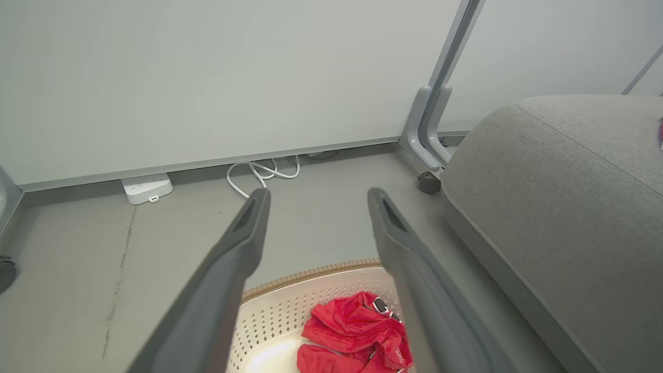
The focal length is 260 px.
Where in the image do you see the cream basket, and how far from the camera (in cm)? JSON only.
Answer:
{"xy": [285, 284], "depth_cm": 34.5}

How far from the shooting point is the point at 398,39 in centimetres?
57.0

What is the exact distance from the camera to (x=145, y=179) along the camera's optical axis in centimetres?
58.2

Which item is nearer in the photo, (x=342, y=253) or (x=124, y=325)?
(x=124, y=325)

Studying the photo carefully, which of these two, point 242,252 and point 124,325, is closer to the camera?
point 242,252

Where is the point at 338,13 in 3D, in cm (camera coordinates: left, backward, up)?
(-1.4, -48.4, 33.5)

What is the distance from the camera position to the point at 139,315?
42.1 centimetres

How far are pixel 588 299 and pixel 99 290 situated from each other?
764 mm

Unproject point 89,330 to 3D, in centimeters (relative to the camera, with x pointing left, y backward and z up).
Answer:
(38.5, -39.2, -23.0)

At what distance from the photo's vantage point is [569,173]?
14.18 inches

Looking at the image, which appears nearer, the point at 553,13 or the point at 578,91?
the point at 553,13

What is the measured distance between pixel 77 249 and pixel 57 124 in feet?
0.780

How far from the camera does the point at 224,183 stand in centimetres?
66.3

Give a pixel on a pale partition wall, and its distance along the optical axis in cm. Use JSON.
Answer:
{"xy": [200, 73], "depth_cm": 46.5}

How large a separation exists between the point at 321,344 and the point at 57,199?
2.149 feet

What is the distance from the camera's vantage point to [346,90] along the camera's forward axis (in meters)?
0.610

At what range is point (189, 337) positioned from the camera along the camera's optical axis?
55 millimetres

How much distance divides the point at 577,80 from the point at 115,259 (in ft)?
4.970

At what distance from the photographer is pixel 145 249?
50.4 centimetres

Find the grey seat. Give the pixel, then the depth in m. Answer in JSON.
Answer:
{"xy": [563, 169], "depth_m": 0.368}

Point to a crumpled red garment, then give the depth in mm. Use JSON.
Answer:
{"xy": [355, 339], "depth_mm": 367}
